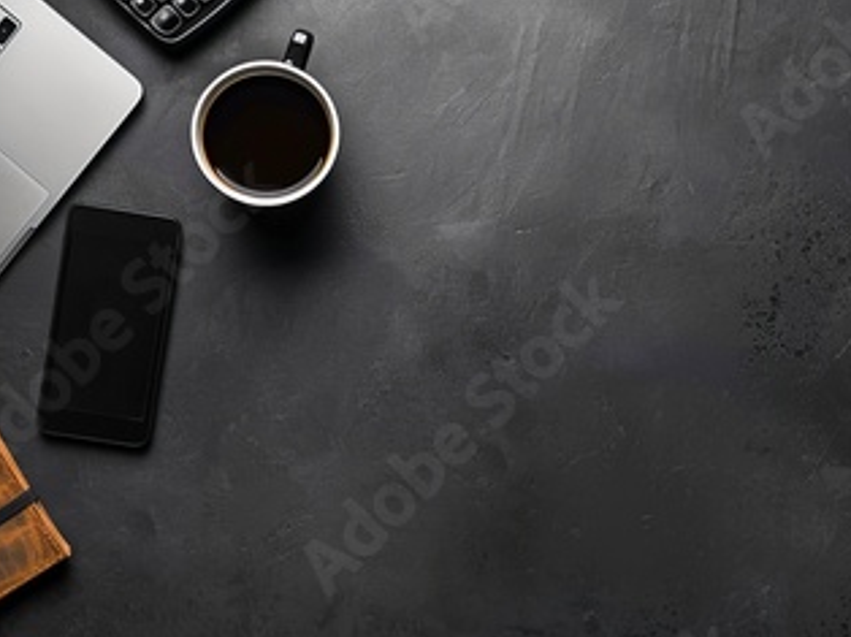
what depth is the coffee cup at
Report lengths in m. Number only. 1.36
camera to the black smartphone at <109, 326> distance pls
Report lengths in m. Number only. 1.38
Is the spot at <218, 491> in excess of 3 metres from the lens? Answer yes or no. no
